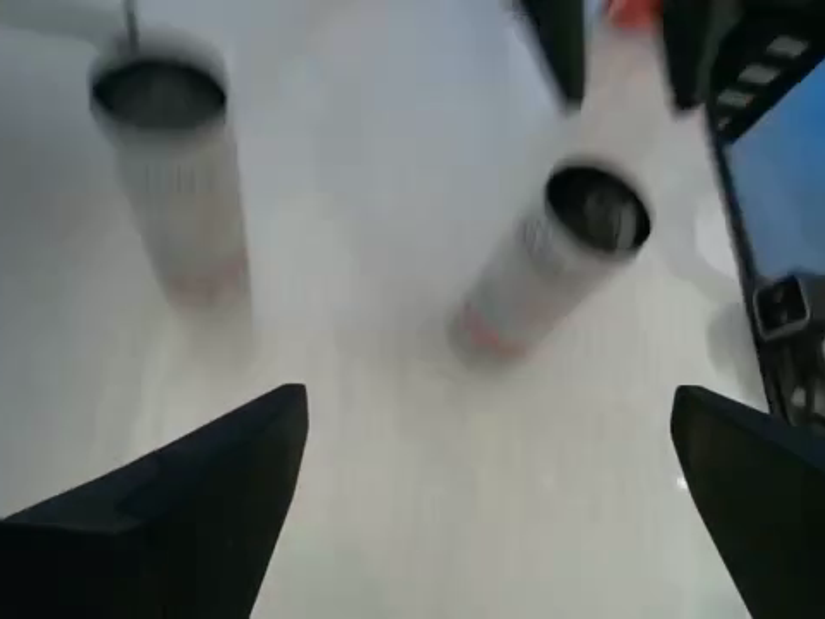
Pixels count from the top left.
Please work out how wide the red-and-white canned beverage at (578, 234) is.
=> approx. 0.049 metres
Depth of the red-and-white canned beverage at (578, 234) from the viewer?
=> approx. 0.253 metres
